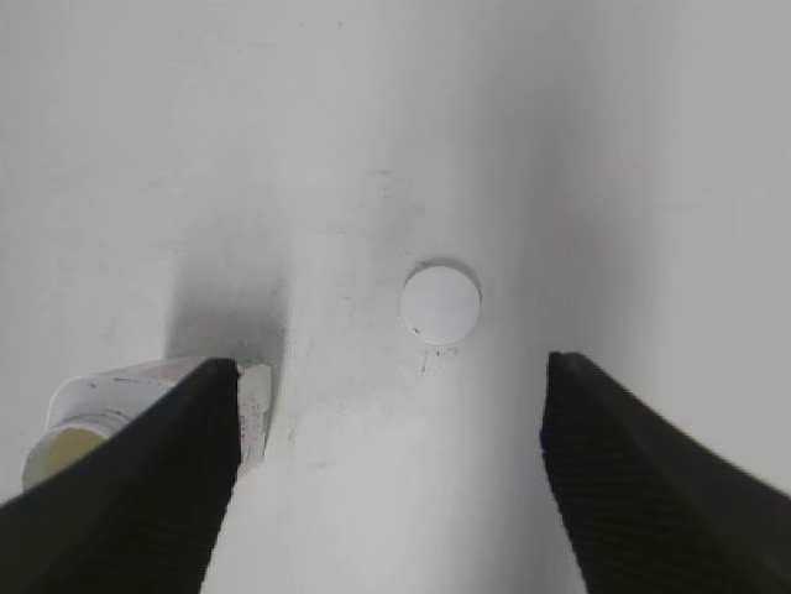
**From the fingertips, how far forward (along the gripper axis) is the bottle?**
~0.069 m

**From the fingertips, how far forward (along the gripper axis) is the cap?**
~0.164 m

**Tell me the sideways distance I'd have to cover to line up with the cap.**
right by 0.027 m

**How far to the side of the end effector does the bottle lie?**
left by 0.098 m

